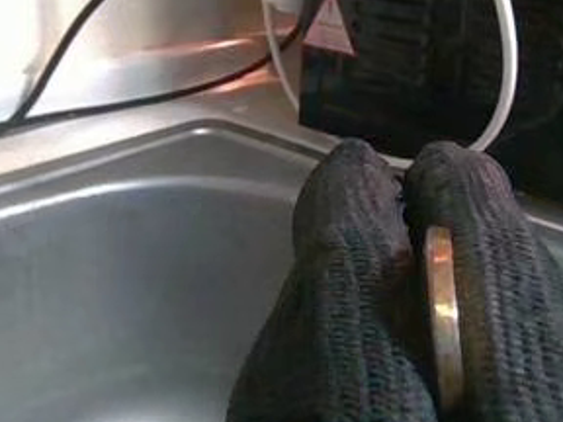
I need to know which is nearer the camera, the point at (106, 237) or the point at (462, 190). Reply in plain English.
The point at (462, 190).
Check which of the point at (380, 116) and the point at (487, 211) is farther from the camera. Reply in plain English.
I'd go with the point at (380, 116).
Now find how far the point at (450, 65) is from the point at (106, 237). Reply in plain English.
About 23.5 cm apart.
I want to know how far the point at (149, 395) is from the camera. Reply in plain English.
Looks like 52.2 cm.
